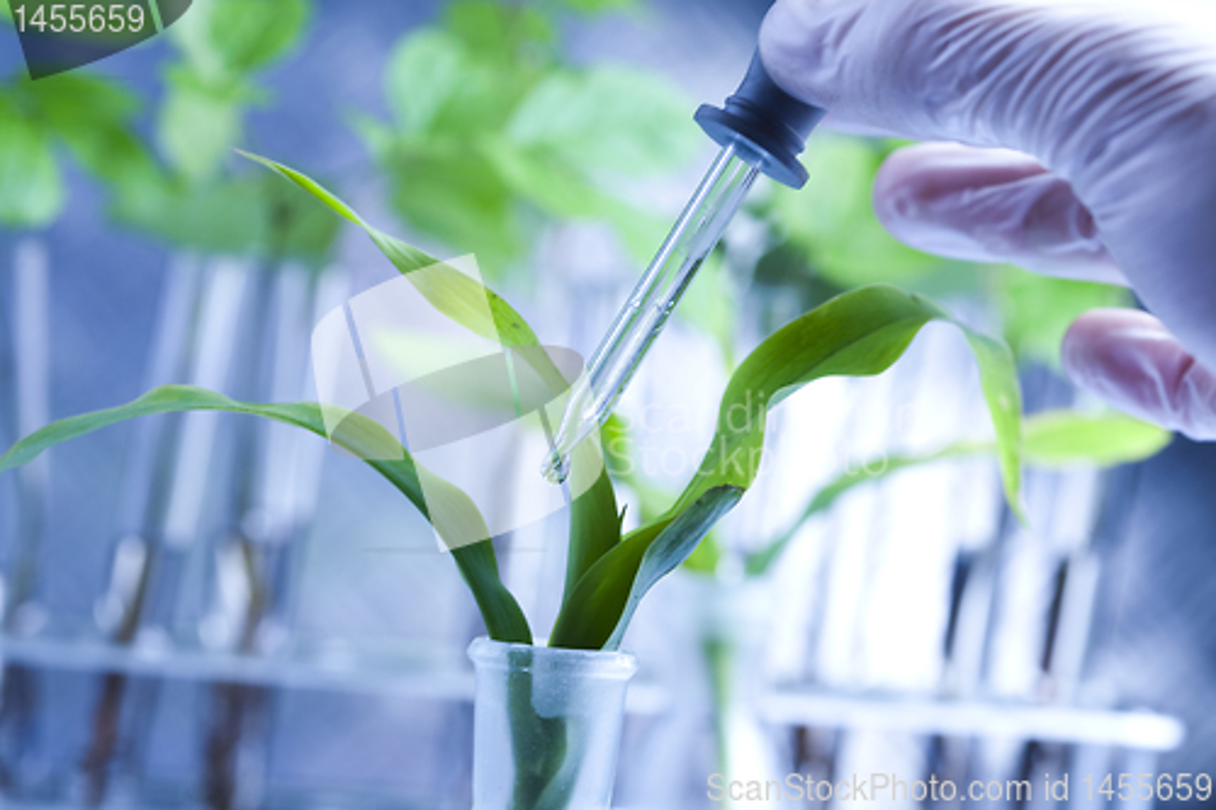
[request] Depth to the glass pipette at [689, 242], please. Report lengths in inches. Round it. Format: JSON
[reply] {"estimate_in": 7}
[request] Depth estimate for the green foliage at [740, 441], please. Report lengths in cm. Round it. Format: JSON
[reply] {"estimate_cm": 16}
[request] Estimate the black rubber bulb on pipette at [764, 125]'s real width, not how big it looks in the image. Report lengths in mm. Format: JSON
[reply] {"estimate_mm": 16}
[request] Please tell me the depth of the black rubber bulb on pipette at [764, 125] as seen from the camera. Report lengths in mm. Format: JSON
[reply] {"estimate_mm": 176}
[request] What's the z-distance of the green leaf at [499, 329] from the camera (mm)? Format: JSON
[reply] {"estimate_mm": 173}
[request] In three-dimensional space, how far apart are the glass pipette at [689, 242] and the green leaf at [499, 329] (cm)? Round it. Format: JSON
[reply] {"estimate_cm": 4}
